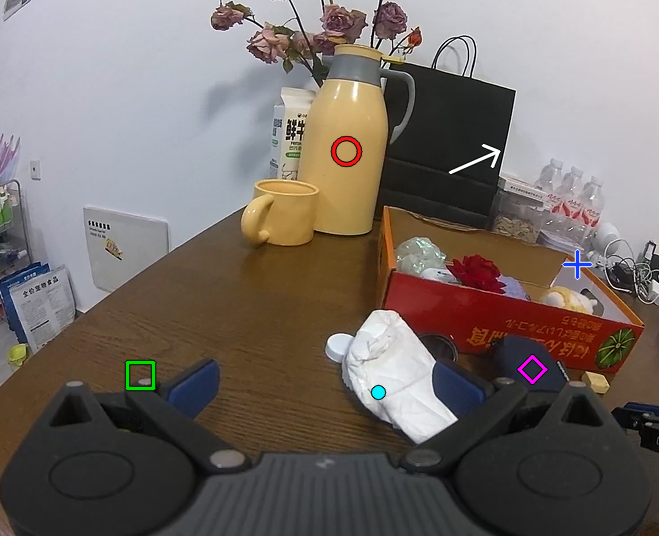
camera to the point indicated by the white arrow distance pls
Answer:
562 mm
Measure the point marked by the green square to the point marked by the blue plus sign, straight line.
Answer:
589 mm
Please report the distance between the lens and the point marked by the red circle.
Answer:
491 mm
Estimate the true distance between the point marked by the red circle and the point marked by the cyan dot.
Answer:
380 mm
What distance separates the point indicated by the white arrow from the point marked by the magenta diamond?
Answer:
486 mm
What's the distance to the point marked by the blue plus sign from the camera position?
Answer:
429 mm
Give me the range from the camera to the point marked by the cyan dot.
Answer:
218 mm
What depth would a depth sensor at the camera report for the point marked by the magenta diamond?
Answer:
223 mm
